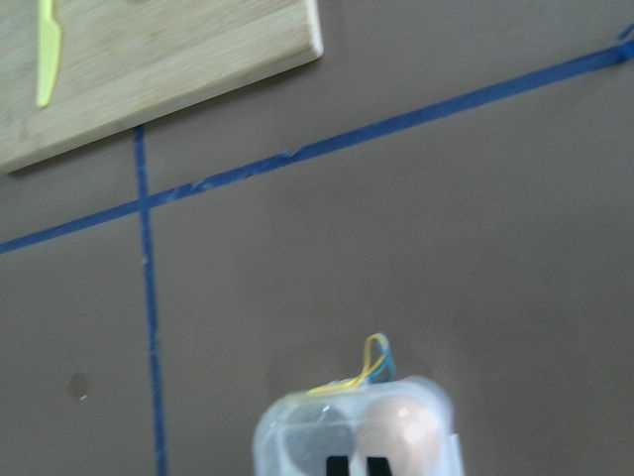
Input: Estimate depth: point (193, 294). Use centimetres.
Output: about 33.8 centimetres
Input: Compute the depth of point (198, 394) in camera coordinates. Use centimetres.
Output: about 32.6 centimetres
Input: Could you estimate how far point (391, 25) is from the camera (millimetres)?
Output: about 305 millimetres
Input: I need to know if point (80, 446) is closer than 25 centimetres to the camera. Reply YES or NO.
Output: NO
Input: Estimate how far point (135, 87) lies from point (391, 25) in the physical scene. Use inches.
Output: about 7.9 inches
